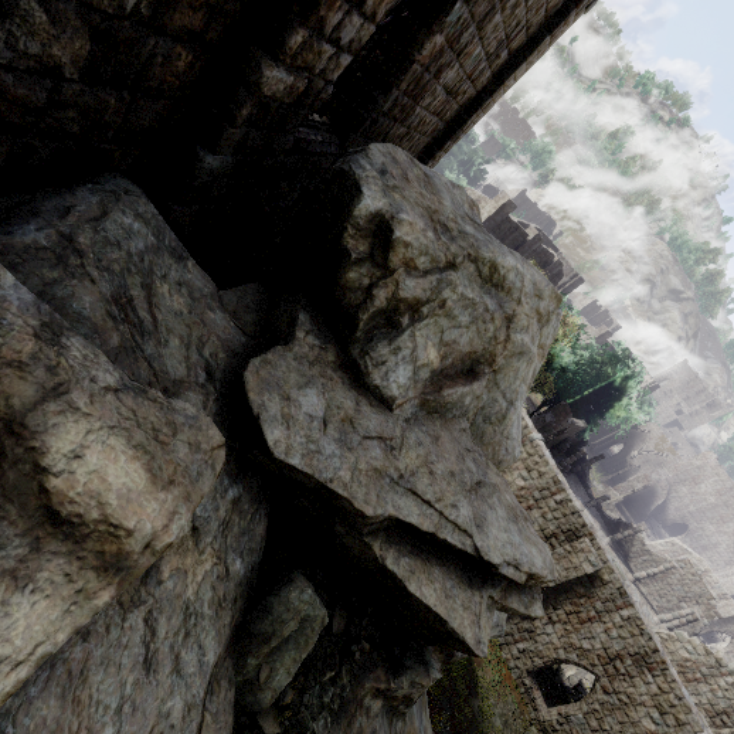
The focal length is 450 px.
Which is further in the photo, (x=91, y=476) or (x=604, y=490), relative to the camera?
(x=604, y=490)

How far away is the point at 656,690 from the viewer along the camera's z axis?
1797 centimetres

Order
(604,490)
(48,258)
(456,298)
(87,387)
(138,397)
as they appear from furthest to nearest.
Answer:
(604,490)
(456,298)
(48,258)
(138,397)
(87,387)

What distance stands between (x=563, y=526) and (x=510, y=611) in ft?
55.5

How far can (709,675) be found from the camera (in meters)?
24.3

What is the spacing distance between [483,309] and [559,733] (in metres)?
22.0

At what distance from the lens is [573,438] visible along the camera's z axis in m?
45.3

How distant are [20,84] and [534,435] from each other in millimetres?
22880

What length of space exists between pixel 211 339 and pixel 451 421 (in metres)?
3.90

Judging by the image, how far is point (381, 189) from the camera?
15.3ft

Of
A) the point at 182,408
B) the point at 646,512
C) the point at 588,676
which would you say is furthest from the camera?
the point at 646,512

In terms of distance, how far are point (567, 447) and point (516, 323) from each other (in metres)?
41.3

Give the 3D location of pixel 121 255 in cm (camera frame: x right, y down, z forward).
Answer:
(-184, -83, 332)

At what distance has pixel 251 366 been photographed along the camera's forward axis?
3.99 metres

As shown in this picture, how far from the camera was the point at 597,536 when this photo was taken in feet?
67.1

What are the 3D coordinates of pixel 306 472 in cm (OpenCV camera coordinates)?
(-53, 92, 392)

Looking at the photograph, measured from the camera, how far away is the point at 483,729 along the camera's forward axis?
1766 centimetres

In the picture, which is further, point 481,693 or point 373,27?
point 481,693

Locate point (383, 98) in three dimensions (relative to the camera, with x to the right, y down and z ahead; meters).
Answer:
(0.25, -4.34, 7.38)

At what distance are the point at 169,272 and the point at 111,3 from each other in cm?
181

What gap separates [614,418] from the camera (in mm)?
41814

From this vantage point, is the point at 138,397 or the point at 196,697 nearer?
the point at 138,397

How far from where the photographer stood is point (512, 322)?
735cm
